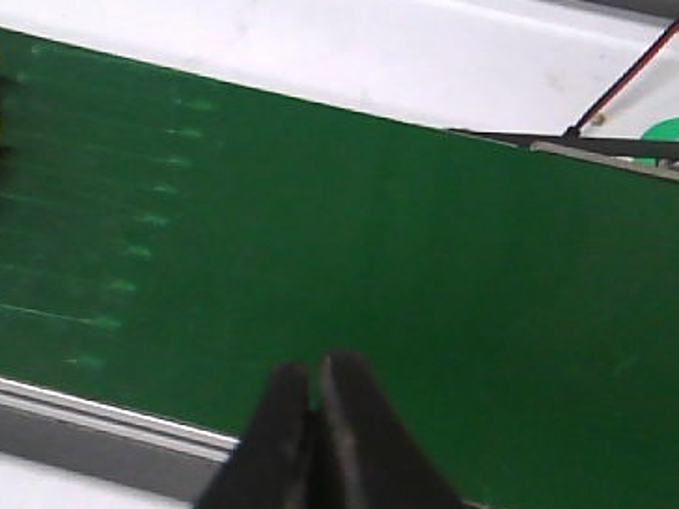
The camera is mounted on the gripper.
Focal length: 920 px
Q: Can you tell how far the surface at [620, 470] is from the camera? Roughly is fine. Tell me briefly.
A: It's 30cm away.
Q: Camera-to-surface at [403, 55] range? Roughly is fine. Tell me briefly.
A: Looks like 48cm.
Q: depth from camera for the surface at [148, 258]
Roughly is fine. Tell me briefly.
A: Depth: 32cm.
Q: Depth estimate for the surface at [648, 491], please. Roughly is fine. Tell me briefly.
A: The depth is 30cm.
Q: What's the length of the vector from the surface at [403, 55] to the surface at [148, 258]? Roughly is fine. Tell me briefly.
A: About 22cm.
Q: Depth reading at the surface at [556, 297]? Roughly is fine. Tell me briefly.
A: Close to 33cm.
Q: Quick sanity check: the surface at [129, 23] more than 60cm out from the camera? Reply YES or NO.
A: NO
Q: Give the depth of the surface at [482, 411] relative to the camera. Roughly is fine. Tell me briefly.
A: 31cm from the camera.
